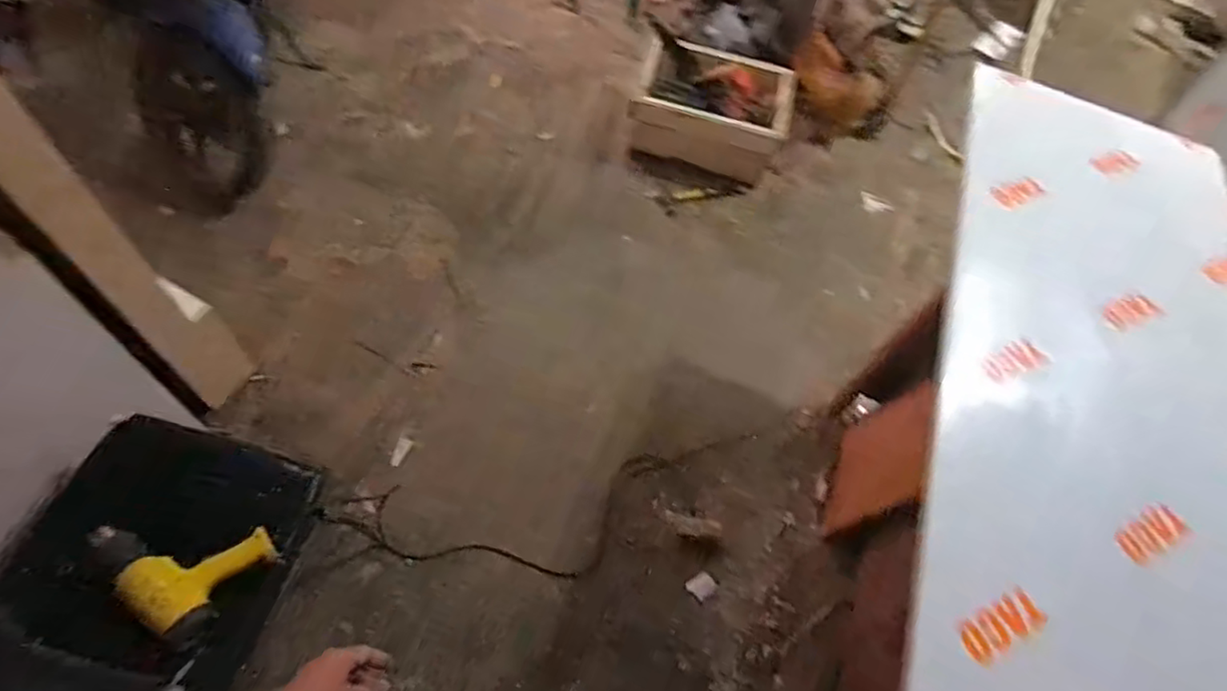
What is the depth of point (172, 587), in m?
0.95
